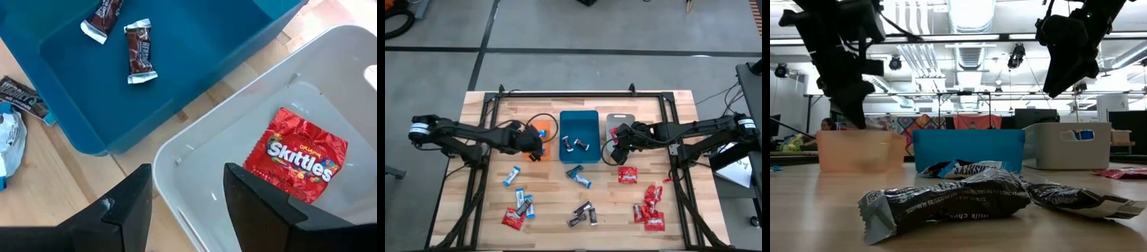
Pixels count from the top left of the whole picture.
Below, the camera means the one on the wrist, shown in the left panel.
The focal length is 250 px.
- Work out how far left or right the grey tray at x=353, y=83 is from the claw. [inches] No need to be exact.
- right by 6 inches
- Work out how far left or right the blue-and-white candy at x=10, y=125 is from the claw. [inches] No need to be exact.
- left by 7 inches
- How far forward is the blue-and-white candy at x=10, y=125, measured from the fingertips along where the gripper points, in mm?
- approximately 144 millimetres
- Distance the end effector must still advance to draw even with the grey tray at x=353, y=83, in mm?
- approximately 119 millimetres
